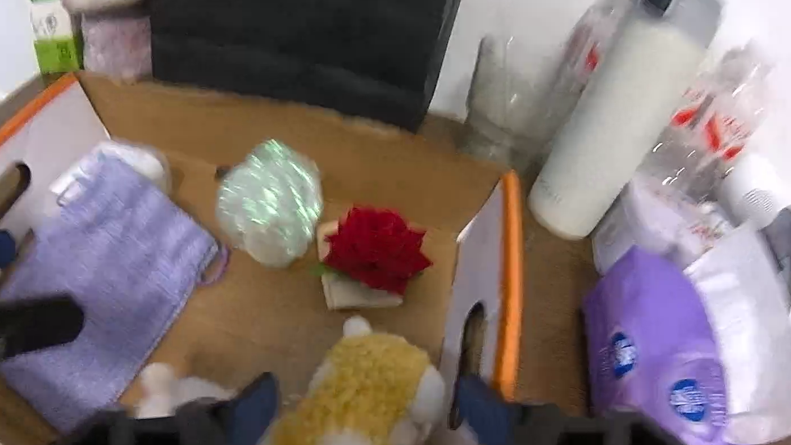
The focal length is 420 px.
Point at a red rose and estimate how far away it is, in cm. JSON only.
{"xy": [373, 247], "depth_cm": 22.9}
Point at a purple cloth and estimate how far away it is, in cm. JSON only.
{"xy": [131, 257], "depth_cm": 21.1}
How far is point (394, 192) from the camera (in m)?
0.265
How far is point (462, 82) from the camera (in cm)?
37.2
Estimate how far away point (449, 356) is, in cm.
21.6
